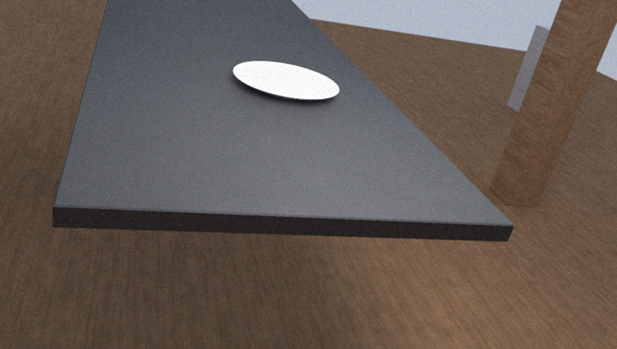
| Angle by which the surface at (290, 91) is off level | 0 degrees |
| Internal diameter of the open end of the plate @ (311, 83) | 207 mm |
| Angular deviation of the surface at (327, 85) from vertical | 66 degrees |
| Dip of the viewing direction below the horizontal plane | 26 degrees |
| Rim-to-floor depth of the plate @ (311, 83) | 13 mm |
